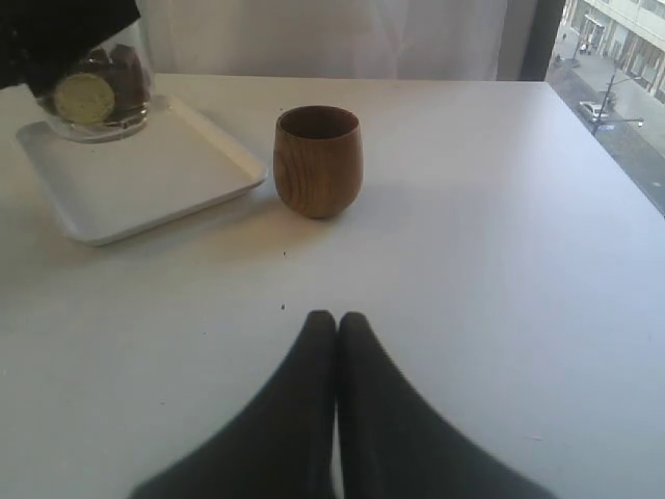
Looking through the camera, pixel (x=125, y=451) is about 11.1 inches away.
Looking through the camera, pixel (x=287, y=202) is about 18.5 inches away.
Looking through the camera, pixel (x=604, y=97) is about 36.3 inches away.
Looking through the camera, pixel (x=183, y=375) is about 12.8 inches away.
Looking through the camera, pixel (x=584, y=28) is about 35.1 inches away.
